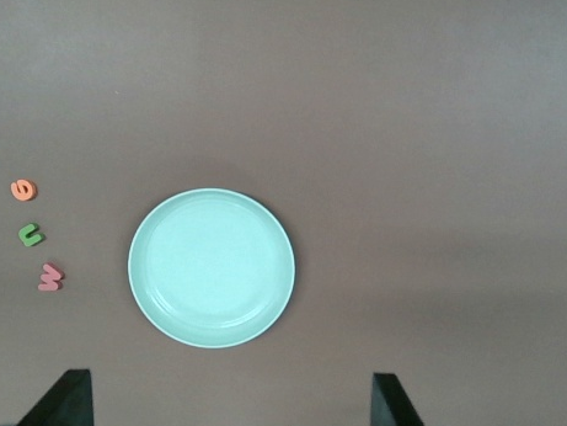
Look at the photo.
The distance between the camera and the green plate located at (x=210, y=269) comes out to 58.5 cm.
In camera coordinates, the surface at (x=412, y=318) has a depth of 60.5 cm.
The depth of the surface at (x=295, y=142) is 56.1 cm.
